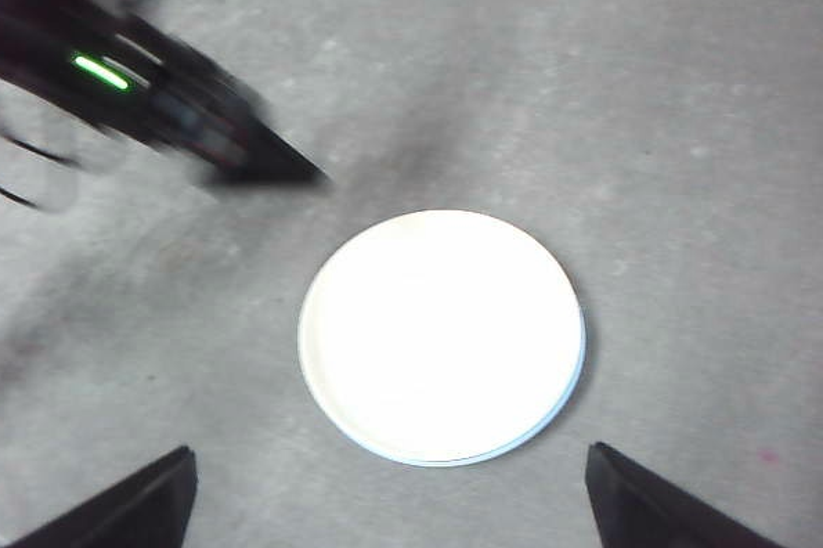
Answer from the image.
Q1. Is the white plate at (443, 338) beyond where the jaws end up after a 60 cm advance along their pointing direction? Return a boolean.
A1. False

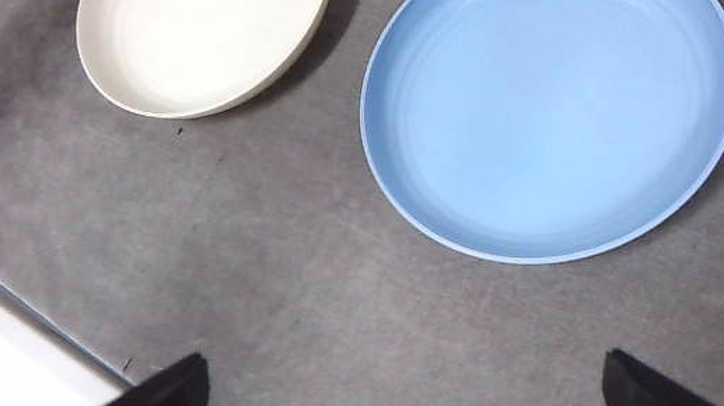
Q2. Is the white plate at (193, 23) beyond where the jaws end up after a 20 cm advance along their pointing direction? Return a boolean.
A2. True

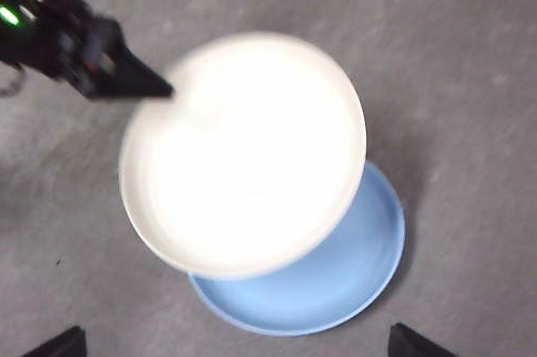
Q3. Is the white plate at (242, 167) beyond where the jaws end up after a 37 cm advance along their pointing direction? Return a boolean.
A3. False

